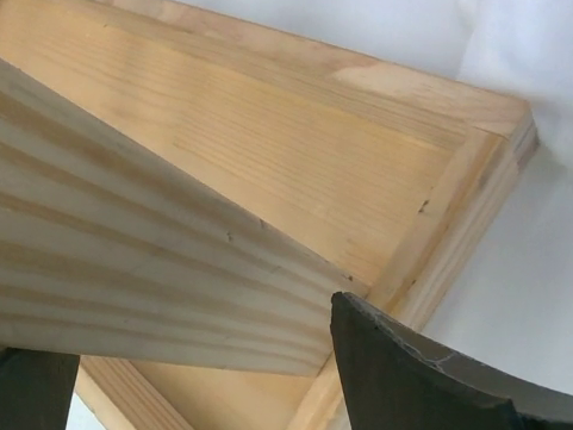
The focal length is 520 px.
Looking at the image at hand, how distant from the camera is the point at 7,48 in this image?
50.3 cm

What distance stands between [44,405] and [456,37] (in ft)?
0.89

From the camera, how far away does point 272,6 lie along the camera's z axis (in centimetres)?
35.8

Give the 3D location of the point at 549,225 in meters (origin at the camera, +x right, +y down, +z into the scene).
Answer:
(0.116, 0.005, 0.250)

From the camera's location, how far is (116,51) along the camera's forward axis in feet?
1.37

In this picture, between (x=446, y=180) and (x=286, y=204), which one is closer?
(x=446, y=180)

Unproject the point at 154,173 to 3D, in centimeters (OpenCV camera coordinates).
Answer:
(-2.6, -0.8, 9.8)

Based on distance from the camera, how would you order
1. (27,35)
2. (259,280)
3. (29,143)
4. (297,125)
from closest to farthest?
1. (29,143)
2. (259,280)
3. (297,125)
4. (27,35)

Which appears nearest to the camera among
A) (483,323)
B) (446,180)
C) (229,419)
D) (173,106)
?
(446,180)

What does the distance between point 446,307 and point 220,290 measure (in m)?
0.16

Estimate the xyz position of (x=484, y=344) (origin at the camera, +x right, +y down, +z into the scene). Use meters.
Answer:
(0.090, 0.060, 0.249)

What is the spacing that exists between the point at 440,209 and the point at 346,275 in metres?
0.05

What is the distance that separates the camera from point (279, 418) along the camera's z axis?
0.27m

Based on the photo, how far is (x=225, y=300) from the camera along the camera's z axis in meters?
0.14

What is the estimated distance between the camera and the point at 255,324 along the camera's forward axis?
0.16 meters

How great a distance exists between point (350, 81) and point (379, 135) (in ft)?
0.15

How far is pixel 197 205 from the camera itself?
0.11 m

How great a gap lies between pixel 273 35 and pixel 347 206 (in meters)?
0.10

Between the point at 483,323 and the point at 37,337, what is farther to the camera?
the point at 483,323

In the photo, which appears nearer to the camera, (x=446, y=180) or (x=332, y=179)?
(x=446, y=180)

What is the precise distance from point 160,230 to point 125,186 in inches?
0.60

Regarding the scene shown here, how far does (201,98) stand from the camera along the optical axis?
360mm

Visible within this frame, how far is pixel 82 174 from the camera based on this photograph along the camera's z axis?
84 millimetres
